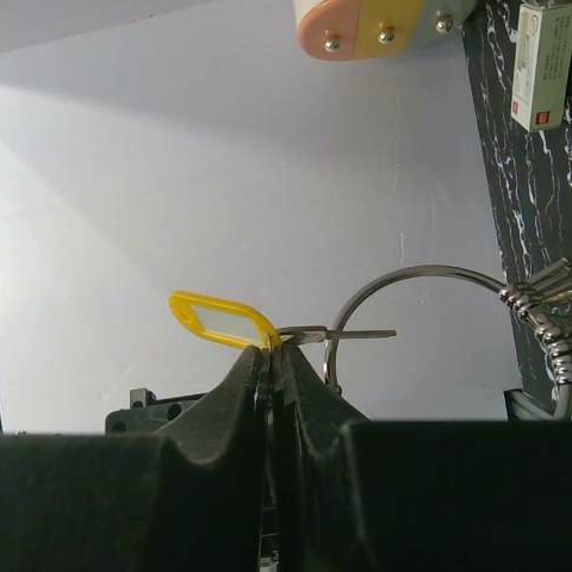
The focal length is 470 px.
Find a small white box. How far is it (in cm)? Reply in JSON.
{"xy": [546, 26], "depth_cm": 42.0}
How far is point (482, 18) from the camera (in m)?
0.642
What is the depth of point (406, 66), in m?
0.762
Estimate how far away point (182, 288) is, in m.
0.834
